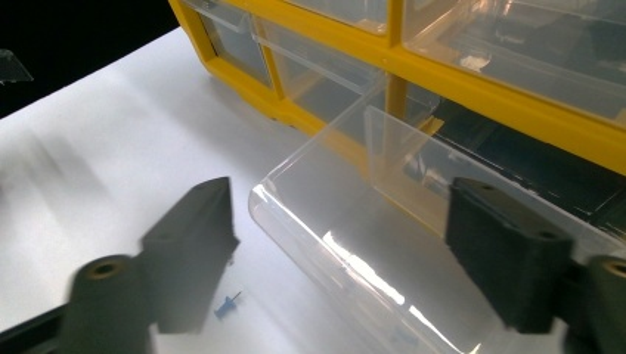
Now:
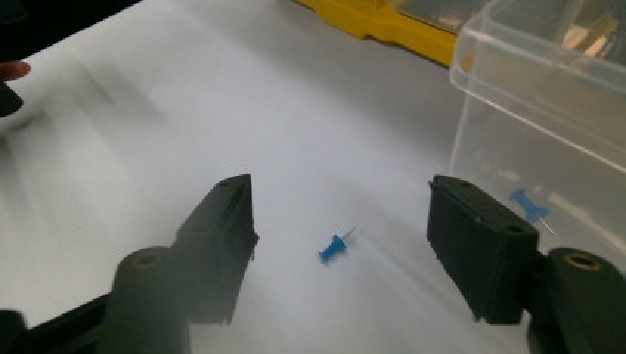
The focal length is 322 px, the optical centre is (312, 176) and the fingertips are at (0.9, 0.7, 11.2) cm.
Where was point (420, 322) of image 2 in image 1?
out of view
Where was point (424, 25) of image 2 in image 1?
[312, 118]
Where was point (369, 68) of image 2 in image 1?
[274, 147]
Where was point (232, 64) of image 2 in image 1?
[168, 140]
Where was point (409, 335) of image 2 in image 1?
out of view
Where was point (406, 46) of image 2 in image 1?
[301, 131]
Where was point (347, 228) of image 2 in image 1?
[237, 290]
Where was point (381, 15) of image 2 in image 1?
[282, 106]
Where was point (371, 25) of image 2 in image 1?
[275, 113]
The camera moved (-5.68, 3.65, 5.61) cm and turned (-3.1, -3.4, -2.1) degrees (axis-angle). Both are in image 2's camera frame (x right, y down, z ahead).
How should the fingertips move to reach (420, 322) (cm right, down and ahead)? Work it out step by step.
Match in image 1: out of view, so can't triangulate
Depth by eye ~ 13.7 cm
Right of the camera = (x - centre x) * depth / focal length = (420 - 312) * 13.7 / 322 = 4.6 cm
Down from the camera = (y - centre y) * depth / focal length = (322 - 176) * 13.7 / 322 = 6.2 cm
Offset = (right, down, depth) - fingertips = (4.6, 6.2, 13.7) - (0.9, 0.7, 11.2) = (3.7, 5.5, 2.5) cm
Between the fingers? no
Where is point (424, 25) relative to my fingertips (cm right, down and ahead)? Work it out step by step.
Match in image 1: (312, 118)
Lens distortion: small
Without the rotation = (312, 118) rotated by (3.1, 3.4, 2.1) degrees = (334, 100)
Disparity in x = 334 - 424 = -90 px
Pixels from centre = 334 - 312 = 22 px
Depth = (focal length * move right - pixels from centre * move ahead) / disparity = (322 * (-5.68) - 22 * 5.61) / (-90) = (-1828.96 - 123.42) / (-90) = -1952.38 / (-90) = 21.7 cm
Right of the camera = (x - centre x) * depth / focal length = (424 - 312) * 21.7 / 322 = 7.5 cm
Down from the camera = (y - centre y) * depth / focal length = (25 - 176) * 21.7 / 322 = -10.2 cm
Offset = (right, down, depth) - fingertips = (7.5, -10.2, 21.7) - (0.9, 0.7, 11.2) = (6.6, -10.9, 10.5) cm
Between the fingers? no
